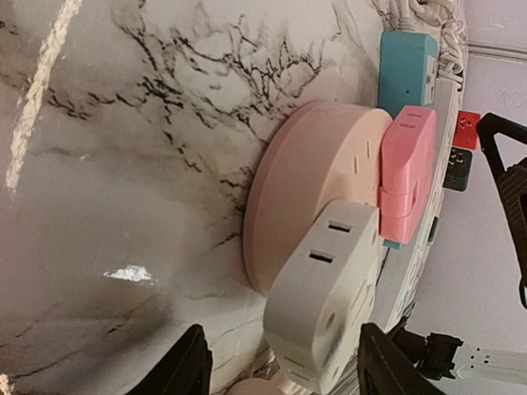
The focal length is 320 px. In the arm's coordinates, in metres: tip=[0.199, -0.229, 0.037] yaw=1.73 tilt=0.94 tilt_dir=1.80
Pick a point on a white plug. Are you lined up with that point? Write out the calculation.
White plug: at (319, 304)
Going straight down, the gripper lands at: (283, 340)
Offset right in the picture ≈ -0.001 m
Offset up in the picture ≈ 0.024 m
Picture right, in the arm's axes = (cos(yaw), sin(yaw)) = (cos(1.73), sin(1.73)) = (-0.159, 0.987)
Picture up, in the arm's axes = (-sin(yaw), cos(yaw)) = (-0.987, -0.159)
Move = offset right × picture right + offset up × picture up = -0.001 × (-0.159, 0.987) + 0.024 × (-0.987, -0.159) = (-0.024, -0.005) m
New position = tip + move = (0.199, -0.229) + (-0.024, -0.005) = (0.175, -0.234) m
Length of the move = √((-0.024)² + (-0.005)²) = 0.025 m
Lined up (within 0.02 m)? 0.025 ≥ 0.02, so no
